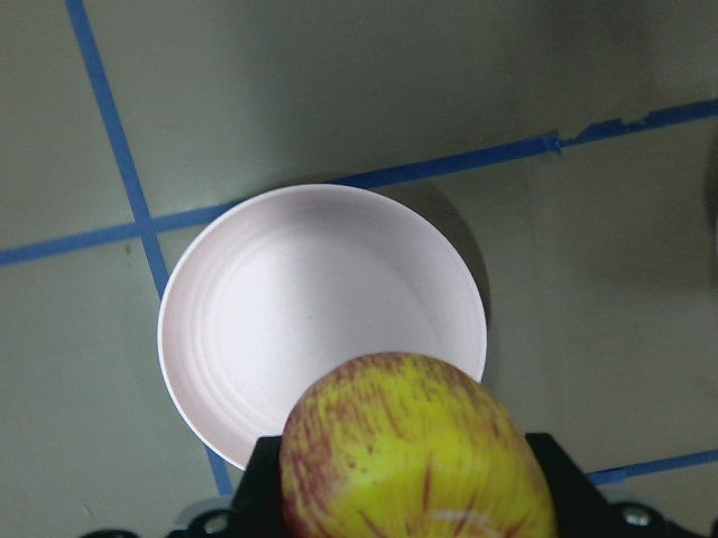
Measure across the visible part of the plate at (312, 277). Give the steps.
Physical span ≈ 19.3 cm
Edges: (161, 365), (458, 253)
Span in the image = sqrt((458 - 161)^2 + (365 - 253)^2) = 317 px
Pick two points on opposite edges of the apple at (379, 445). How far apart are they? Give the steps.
Physical span ≈ 6.8 cm
Edges: (282, 445), (527, 445)
Span in the image = 527 - 282 = 245 px
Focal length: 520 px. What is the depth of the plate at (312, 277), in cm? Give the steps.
Depth = focal length * physical span / span in the image = 520 * 19.3 / 317 = 31.7 cm
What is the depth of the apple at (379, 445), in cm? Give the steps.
Depth = focal length * physical span / span in the image = 520 * 6.8 / 245 = 14.4 cm
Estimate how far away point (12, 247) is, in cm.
32.7
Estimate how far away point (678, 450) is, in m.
0.362
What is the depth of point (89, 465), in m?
0.366
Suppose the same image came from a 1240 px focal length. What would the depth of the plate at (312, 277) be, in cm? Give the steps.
Depth = focal length * physical span / span in the image = 1240 * 19.3 / 317 = 75.5 cm
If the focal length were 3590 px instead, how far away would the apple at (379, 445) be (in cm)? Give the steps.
Depth = focal length * physical span / span in the image = 3590 * 6.8 / 245 = 99.6 cm
